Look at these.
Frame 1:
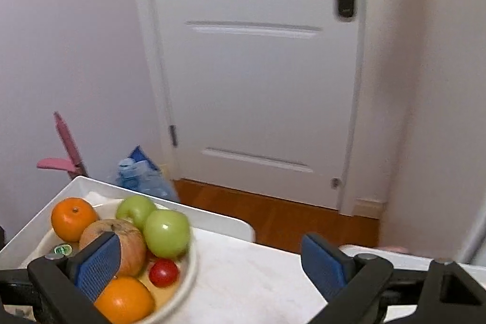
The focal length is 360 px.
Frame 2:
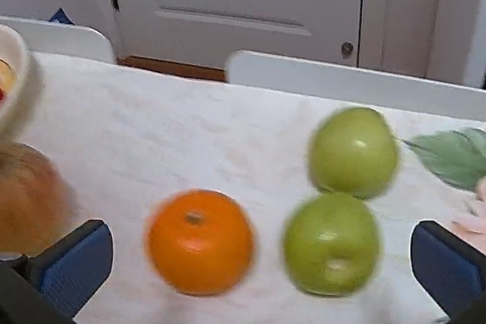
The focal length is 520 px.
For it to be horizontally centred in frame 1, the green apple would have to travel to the right.
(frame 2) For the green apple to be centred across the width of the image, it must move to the left.
